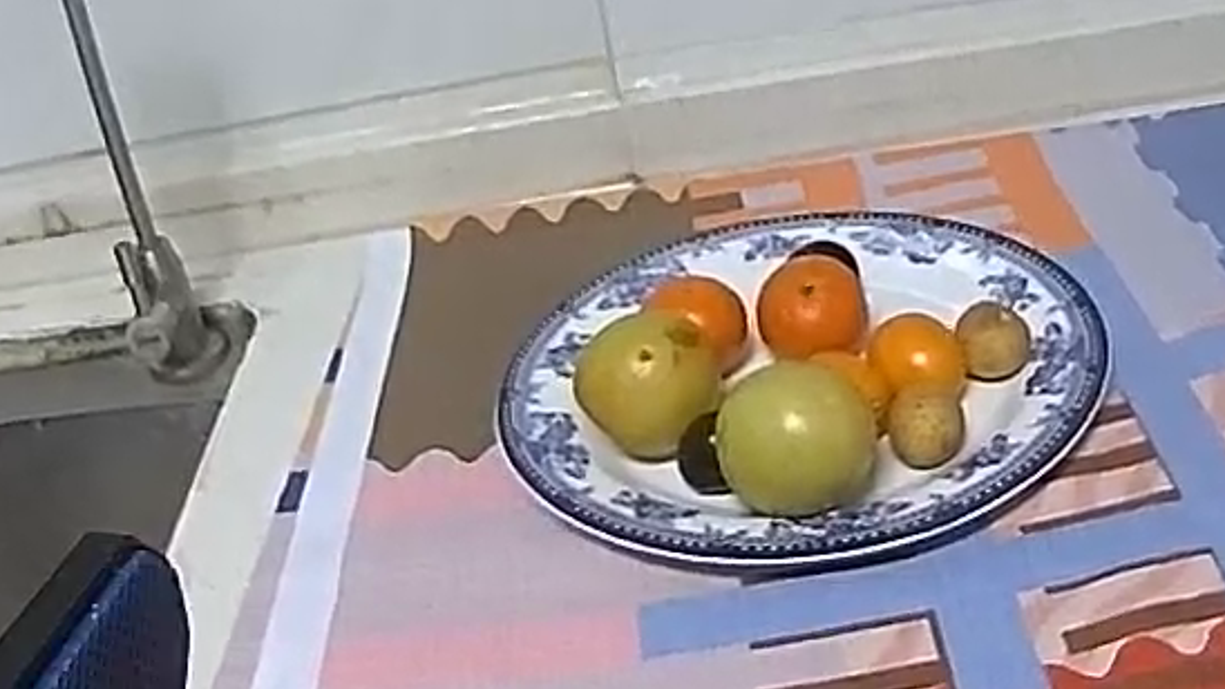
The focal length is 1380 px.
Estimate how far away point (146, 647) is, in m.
0.097
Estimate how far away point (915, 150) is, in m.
0.647
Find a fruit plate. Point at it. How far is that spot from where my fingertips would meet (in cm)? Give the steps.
Where the fingertips would meet: at (747, 513), depth ~ 13.1 cm
Fruit plate: at (922, 265), depth ~ 54.7 cm
Forward = object depth - fingertip depth = 54.7 - 13.1 = 41.6 cm
Right of the fingertips ~ 6.9 cm
Down from the fingertips ~ 0.9 cm
Distance = sqrt(forward**2 + right**2 + down**2) = sqrt(41.6**2 + 6.9**2 + 0.9**2) = 42.2 cm
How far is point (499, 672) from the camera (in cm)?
37.8
